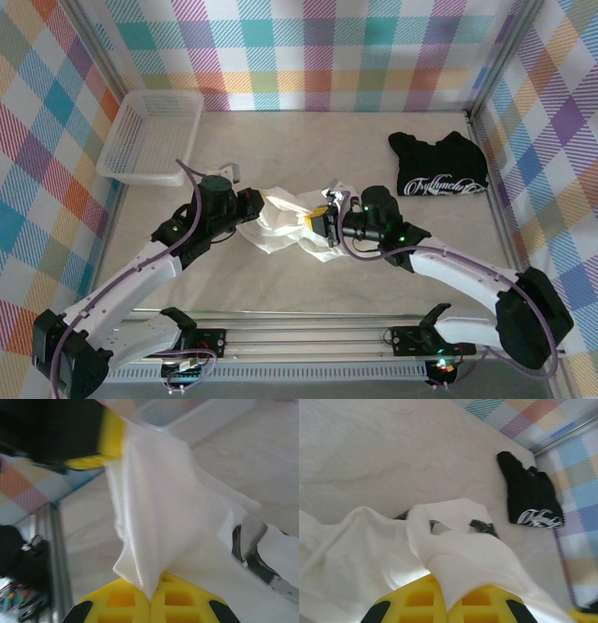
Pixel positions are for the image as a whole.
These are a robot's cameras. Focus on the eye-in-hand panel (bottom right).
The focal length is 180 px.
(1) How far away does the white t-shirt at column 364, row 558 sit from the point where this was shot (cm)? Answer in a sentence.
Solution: I'd say 23.2 cm.
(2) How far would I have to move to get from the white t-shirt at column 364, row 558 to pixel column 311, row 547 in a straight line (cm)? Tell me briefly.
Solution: About 6.5 cm.
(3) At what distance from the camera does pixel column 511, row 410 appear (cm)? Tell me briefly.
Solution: Approximately 59.6 cm.
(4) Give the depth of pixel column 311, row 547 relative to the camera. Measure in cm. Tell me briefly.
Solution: 22.3 cm from the camera.
